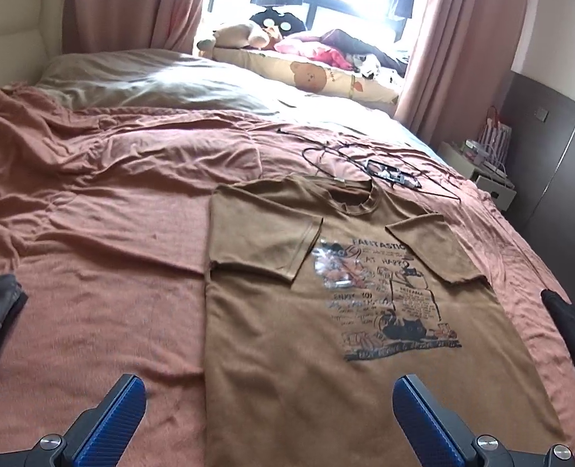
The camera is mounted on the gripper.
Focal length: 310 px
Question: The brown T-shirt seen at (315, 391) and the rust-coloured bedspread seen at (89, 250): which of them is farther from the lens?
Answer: the rust-coloured bedspread

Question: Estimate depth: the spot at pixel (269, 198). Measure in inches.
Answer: ~22.5in

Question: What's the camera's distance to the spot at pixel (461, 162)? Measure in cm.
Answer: ~151.3cm

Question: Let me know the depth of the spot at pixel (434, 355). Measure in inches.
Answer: ~13.8in

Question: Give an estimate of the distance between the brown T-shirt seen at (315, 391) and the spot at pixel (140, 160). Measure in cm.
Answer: ~54.2cm

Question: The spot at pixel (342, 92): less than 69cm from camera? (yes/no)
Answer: no

